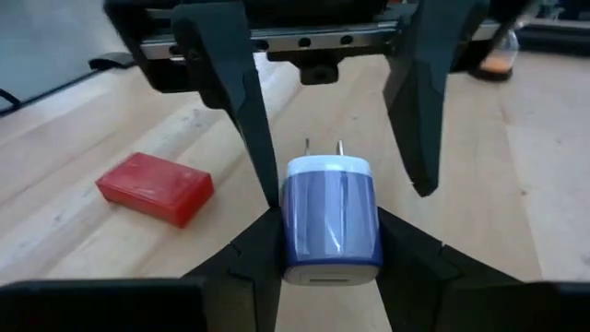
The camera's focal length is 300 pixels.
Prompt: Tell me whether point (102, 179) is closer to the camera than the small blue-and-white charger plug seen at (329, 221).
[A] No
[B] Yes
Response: [A] No

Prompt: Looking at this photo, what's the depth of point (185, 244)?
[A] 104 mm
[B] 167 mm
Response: [B] 167 mm

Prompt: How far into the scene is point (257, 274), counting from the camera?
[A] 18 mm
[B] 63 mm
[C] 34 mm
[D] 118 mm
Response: [B] 63 mm

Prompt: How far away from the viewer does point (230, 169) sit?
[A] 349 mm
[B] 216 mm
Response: [B] 216 mm

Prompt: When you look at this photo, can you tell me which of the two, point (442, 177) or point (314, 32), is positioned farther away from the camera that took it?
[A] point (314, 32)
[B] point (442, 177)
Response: [B] point (442, 177)

